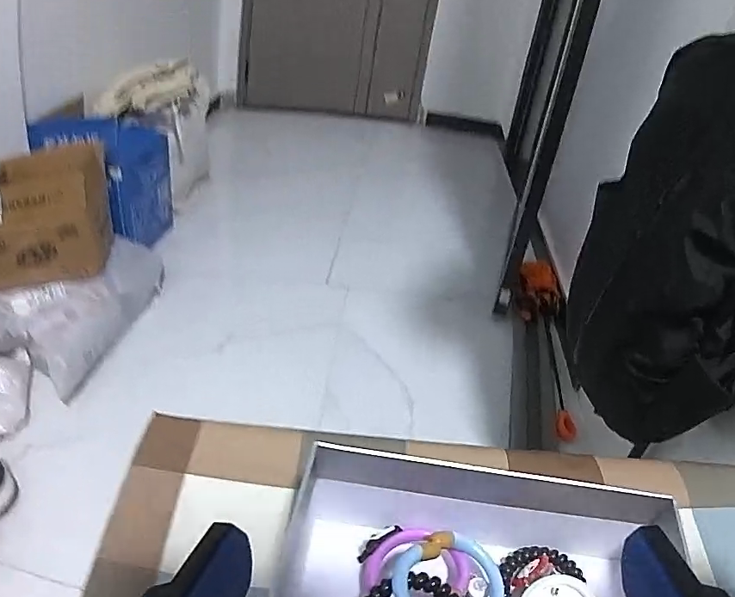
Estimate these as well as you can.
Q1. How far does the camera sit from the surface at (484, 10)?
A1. It's about 2051 millimeters away.

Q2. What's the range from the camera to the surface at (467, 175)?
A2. 1924 millimeters or so.

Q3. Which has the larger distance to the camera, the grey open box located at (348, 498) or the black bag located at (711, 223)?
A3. The black bag lies farther out.

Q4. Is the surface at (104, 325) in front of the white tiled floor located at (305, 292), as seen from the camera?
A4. yes

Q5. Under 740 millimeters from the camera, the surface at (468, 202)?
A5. no

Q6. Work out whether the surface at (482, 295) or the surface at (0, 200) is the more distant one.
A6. The surface at (482, 295) is more distant.

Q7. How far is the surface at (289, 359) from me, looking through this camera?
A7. It's 1002 millimeters away.

